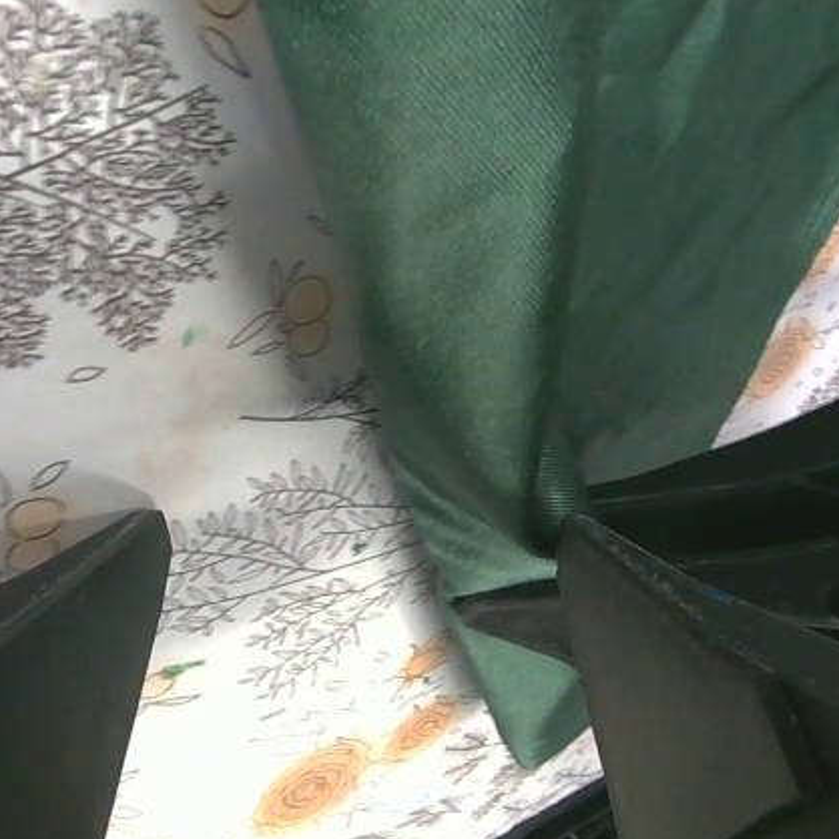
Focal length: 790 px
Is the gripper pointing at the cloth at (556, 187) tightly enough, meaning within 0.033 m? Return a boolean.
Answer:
False
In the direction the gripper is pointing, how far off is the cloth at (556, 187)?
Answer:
Approx. 16 mm.
